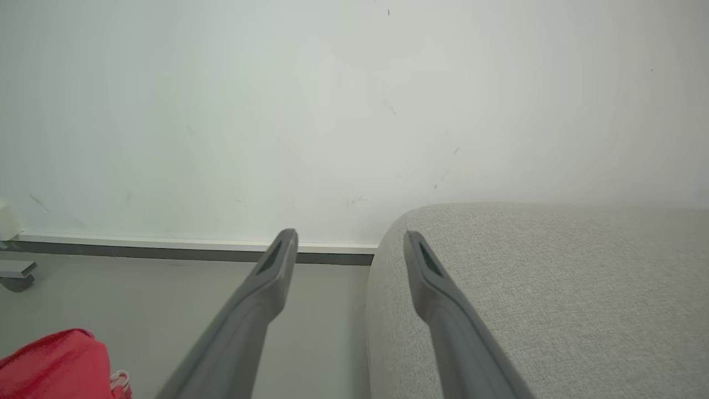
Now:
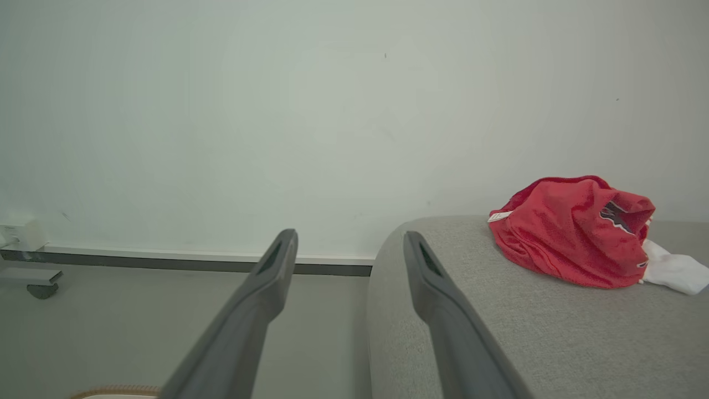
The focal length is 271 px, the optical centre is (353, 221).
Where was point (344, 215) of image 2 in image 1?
[341, 200]
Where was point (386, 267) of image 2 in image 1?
[386, 263]
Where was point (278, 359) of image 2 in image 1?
[269, 358]
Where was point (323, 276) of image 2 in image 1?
[319, 265]
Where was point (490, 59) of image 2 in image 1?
[510, 18]
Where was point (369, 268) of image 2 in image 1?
[369, 257]
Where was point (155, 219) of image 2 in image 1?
[133, 204]
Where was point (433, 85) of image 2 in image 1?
[443, 49]
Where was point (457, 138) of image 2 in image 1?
[469, 112]
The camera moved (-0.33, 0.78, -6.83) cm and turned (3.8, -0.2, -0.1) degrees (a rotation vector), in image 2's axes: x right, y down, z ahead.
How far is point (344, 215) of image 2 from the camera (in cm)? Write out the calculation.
Match in image 1: (341, 200)
Lens distortion: small
Without the rotation = (341, 200) rotated by (-3.8, 0.2, 0.1) degrees = (342, 218)
Disparity in y = 218 − 215 = 3 px, too small to triangulate
Estimated depth ≈ 75.3 cm
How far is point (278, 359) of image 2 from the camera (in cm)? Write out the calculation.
Match in image 1: (269, 358)
Lens distortion: small
Without the rotation = (269, 358) rotated by (-3.8, 0.2, 0.1) degrees = (267, 381)
Disparity in y = 381 − 359 = 22 px
Pixels from centre = 381 − 221 = 160 px
Depth = (focal length × move down − pixels from centre × move ahead) ÷ disparity = (271 × 0.78 − 160 × (-6.83)) ÷ 22 = (211.38 − (-1092.8)) ÷ 22 = 1304.18 ÷ 22 = 59.3 cm
